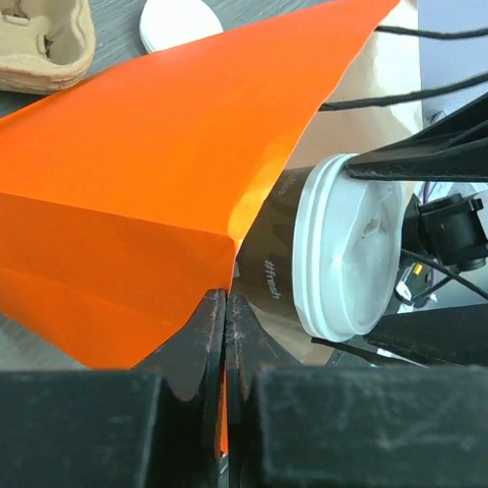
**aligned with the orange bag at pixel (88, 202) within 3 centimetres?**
no

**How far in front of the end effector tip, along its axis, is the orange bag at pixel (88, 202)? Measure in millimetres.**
45 millimetres

